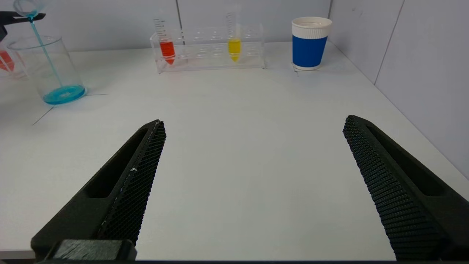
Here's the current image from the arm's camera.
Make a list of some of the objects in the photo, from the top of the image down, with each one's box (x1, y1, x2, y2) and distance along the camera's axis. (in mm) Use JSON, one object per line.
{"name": "test tube", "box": [226, 4, 242, 62], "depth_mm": 631}
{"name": "blue and white cup", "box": [292, 17, 332, 70], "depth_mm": 448}
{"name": "clear test tube rack", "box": [150, 24, 265, 74], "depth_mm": 629}
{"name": "clear plastic cup", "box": [7, 36, 86, 104], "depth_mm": 399}

